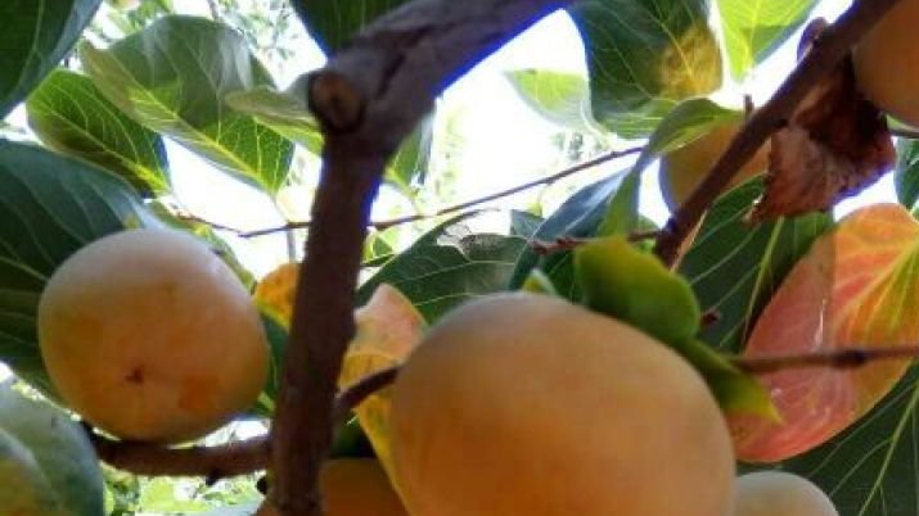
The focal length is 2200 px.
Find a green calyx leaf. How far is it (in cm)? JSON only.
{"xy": [662, 316], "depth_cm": 42.3}
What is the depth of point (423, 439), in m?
0.409
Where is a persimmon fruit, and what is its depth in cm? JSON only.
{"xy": [562, 458], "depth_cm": 40.1}
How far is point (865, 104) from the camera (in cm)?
57.2
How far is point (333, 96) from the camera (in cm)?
36.0
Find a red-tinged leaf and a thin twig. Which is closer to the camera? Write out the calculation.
Red-tinged leaf: at (838, 317), depth: about 63.3 cm
Thin twig: at (459, 204), depth: about 76.3 cm
Compare the depths: 63.3 < 76.3
Closer to the camera: red-tinged leaf
